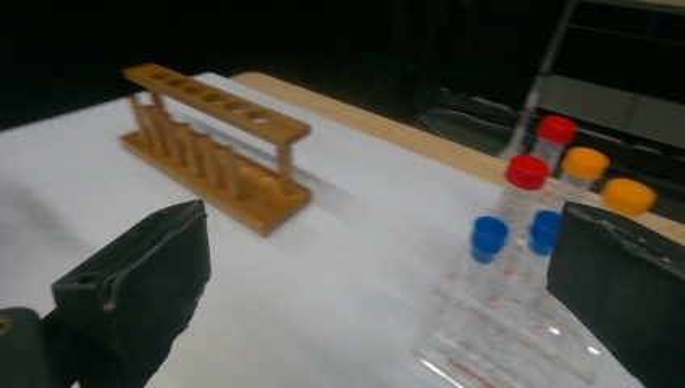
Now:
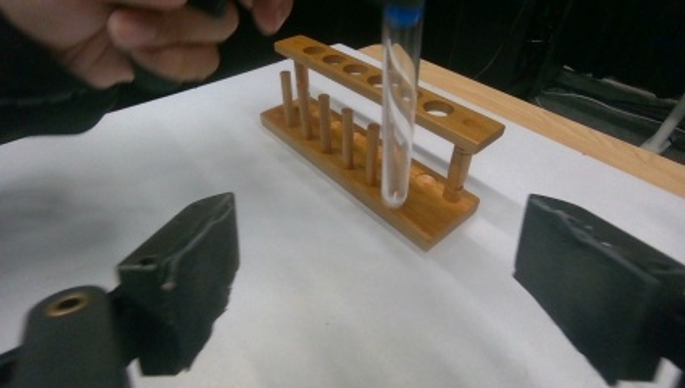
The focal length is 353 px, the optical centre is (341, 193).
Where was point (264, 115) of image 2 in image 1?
[122, 139]
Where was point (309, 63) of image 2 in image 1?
[156, 88]
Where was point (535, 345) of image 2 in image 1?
[344, 295]
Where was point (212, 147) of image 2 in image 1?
[66, 172]
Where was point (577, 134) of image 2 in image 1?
[410, 136]
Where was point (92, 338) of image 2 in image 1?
on the gripper
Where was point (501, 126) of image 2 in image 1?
[306, 126]
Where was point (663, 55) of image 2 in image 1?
[511, 77]
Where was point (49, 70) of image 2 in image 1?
out of view
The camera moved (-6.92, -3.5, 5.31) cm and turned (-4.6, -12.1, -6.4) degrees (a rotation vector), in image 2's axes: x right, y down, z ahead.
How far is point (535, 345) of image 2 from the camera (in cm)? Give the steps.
Same point in image 1: (344, 295)
Lens distortion: small
Without the rotation = (344, 295) rotated by (4.6, 12.1, 6.4) degrees = (409, 271)
Parallax in x = 409 − 535 = -126 px
Pixels from centre = 409 − 341 = 68 px
Depth = (focal length × move right − pixels from centre × move ahead) / parallax = (353 × (-6.92) − 68 × 5.31) / (-126) = (-2442.76 − 361.08) / (-126) = -2803.84 / (-126) = 22.3 cm
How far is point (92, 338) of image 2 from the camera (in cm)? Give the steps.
Same point in image 1: it moves with the camera, so can't triangulate
Depth ≈ 5.2 cm
